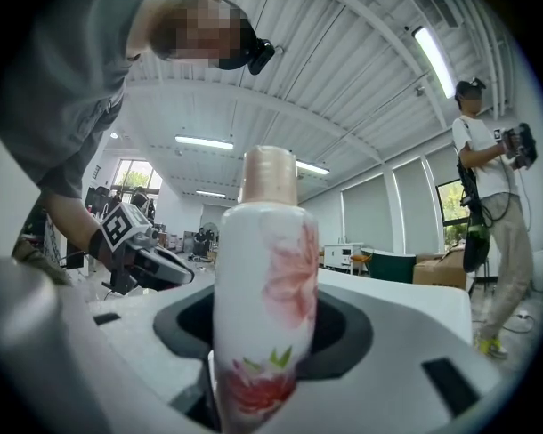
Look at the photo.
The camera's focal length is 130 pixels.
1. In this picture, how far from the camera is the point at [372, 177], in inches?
117.0 inches
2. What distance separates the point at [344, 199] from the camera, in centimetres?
384.9 centimetres
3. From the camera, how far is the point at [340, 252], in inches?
125.4 inches
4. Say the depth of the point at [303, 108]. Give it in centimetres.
178.8 centimetres
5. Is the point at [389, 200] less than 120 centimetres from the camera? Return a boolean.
False
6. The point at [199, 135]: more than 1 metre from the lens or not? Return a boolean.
True
